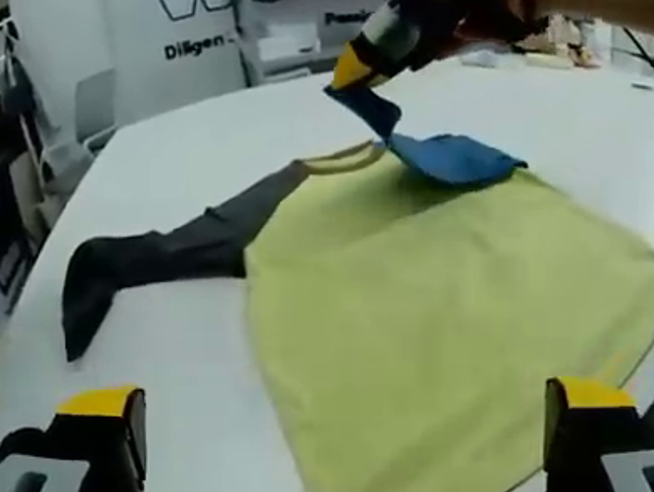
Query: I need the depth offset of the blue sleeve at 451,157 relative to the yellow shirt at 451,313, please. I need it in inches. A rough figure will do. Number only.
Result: 8
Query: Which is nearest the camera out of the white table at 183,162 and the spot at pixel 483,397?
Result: spot at pixel 483,397
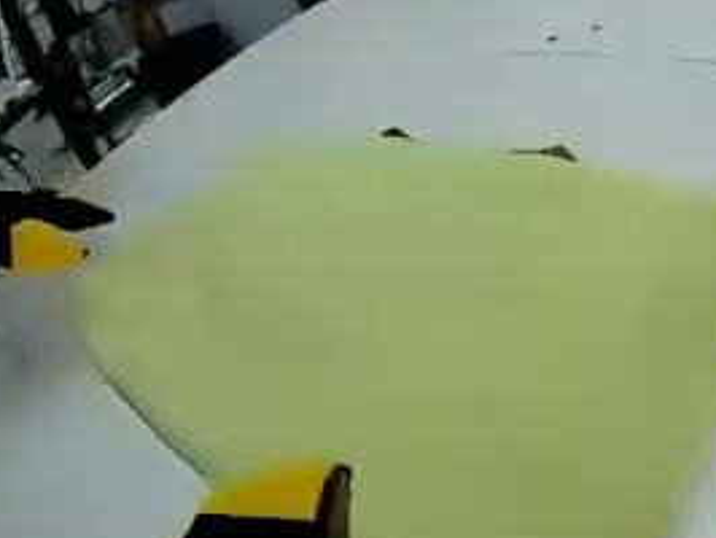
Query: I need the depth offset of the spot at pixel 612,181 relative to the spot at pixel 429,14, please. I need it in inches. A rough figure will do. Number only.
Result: -12
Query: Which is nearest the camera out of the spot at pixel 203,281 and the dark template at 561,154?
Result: dark template at 561,154
